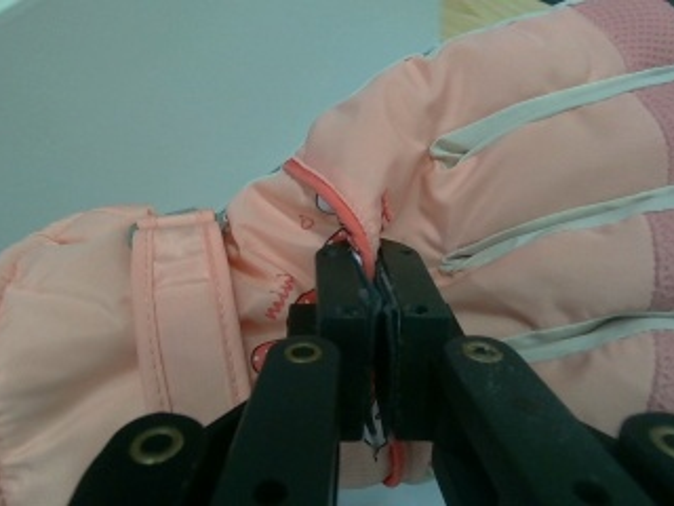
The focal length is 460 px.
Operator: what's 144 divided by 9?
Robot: 144 divided by 9 is 16.
Operator: How far off is the peach glove at <468, 224> from whoever took this picture?
Robot: About 12.0cm
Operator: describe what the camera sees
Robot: A black two-jaw gripper is pinching the fabric of a padded peach glove that has red trim and small red printed designs, with a plain pale surface behind it.
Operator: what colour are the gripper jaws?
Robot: The gripper jaws are black.
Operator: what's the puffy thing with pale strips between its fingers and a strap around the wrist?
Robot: It's a padded winter-style glove.
